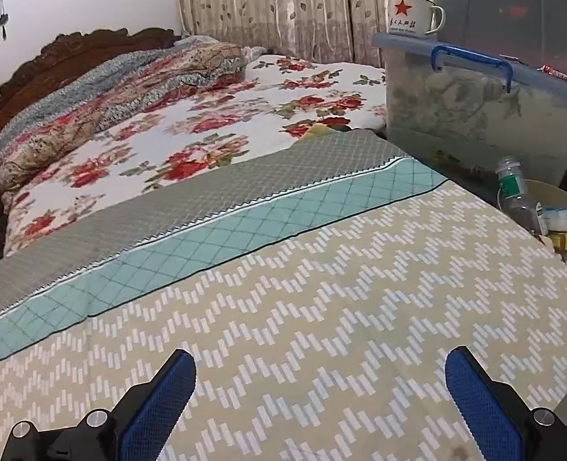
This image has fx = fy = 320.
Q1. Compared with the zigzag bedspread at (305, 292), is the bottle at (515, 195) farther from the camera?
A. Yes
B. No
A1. A

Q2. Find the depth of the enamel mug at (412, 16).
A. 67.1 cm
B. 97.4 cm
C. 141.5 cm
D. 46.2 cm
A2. D

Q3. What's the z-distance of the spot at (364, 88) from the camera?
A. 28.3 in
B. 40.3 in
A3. B

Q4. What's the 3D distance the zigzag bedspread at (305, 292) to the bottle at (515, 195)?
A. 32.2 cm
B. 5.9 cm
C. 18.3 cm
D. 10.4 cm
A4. A

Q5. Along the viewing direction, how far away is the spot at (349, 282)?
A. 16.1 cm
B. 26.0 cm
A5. B

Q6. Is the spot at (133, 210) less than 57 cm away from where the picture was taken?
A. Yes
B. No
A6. A

